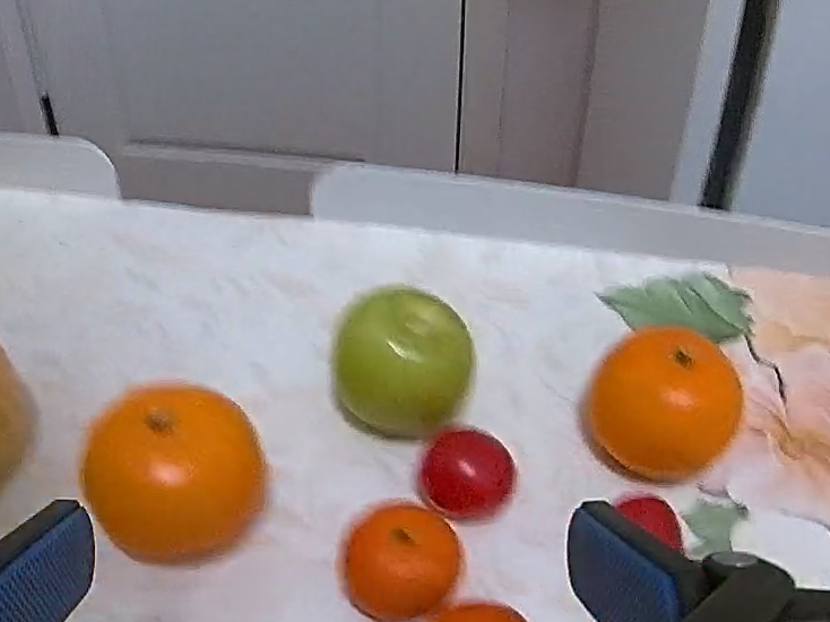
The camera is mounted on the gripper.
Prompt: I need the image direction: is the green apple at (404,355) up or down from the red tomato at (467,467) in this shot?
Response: Up.

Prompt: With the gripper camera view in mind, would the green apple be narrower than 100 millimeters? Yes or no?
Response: Yes.

